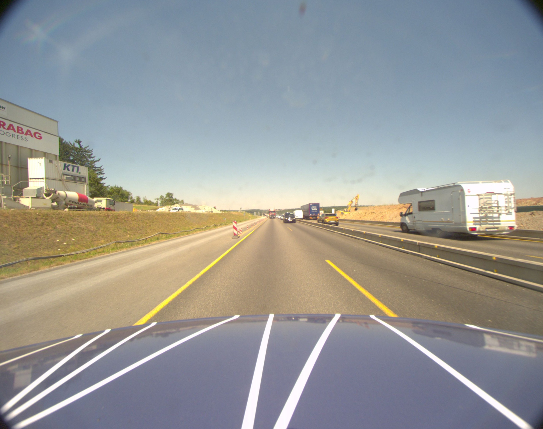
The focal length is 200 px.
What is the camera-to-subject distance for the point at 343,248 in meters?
8.89

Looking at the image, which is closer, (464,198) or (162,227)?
(464,198)

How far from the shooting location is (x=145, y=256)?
8.73 metres

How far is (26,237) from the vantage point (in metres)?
9.89

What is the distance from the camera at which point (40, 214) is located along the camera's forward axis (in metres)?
11.8

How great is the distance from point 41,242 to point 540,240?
23931mm

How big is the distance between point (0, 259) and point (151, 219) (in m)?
13.2

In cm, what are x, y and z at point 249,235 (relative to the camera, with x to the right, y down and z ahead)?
(-184, 172, 1617)

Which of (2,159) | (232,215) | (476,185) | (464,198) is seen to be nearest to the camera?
(476,185)

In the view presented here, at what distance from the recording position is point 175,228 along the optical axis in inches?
898

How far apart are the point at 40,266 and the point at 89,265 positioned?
2.29 m

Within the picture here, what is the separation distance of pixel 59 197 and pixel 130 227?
1852cm

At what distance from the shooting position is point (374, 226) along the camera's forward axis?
2168cm

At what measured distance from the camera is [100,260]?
844 cm

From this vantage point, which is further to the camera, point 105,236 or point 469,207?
point 105,236

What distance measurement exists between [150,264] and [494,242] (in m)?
15.2

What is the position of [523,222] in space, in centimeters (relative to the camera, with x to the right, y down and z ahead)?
(1059, 34, 819)

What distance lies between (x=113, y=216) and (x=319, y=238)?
57.4 feet

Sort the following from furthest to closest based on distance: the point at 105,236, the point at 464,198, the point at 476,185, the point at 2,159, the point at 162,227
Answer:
the point at 2,159 → the point at 162,227 → the point at 105,236 → the point at 464,198 → the point at 476,185

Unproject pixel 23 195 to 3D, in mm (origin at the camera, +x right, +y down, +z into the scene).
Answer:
(-35592, -2733, 28205)

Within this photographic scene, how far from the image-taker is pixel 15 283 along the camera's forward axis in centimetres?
559

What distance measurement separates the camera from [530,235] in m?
8.21

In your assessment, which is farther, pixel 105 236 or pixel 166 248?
pixel 105 236
